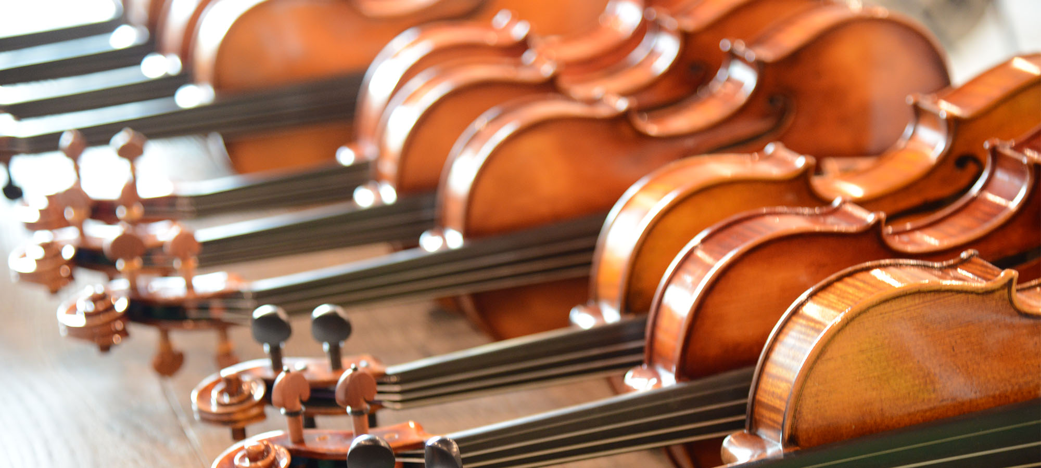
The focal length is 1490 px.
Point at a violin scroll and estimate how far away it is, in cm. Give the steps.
Pixel: (230, 401)
Edges: (191, 404), (263, 399)
Apparent size = sqrt((263 - 191)^2 + (404 - 399)^2) = 72 px
True size ≈ 3.8 cm
Distance = focal length * true size / apparent size = 1490 * 3.8 / 72 = 78.6 cm
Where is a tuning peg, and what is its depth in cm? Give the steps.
Pixel: (129, 190)
Edges: (128, 128), (130, 221)
Apparent size = sqrt((130 - 128)^2 + (221 - 128)^2) = 93 px
True size ≈ 6.2 cm
Distance = focal length * true size / apparent size = 1490 * 6.2 / 93 = 99.3 cm
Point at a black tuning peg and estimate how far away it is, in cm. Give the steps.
Pixel: (271, 332)
Edges: (267, 303), (277, 371)
Apparent size = sqrt((277 - 267)^2 + (371 - 303)^2) = 69 px
True size ≈ 3.5 cm
Distance = focal length * true size / apparent size = 1490 * 3.5 / 69 = 75.6 cm
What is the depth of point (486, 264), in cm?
97.8
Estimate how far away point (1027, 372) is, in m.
0.736
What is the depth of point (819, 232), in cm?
81.6
